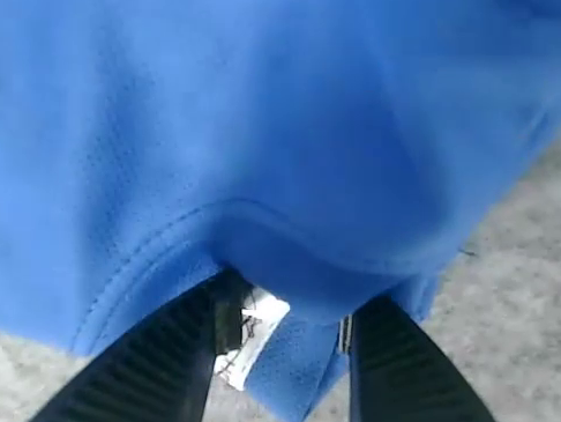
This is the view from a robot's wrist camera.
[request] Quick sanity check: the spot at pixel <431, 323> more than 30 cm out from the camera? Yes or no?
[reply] no
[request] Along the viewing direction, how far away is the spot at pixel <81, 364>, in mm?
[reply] about 150 mm
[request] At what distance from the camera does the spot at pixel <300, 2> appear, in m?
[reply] about 0.081 m
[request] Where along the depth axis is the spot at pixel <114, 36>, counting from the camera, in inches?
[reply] about 3.5 in
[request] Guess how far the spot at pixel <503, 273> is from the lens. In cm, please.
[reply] about 11.5 cm
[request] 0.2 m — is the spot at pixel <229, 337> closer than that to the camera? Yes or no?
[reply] yes
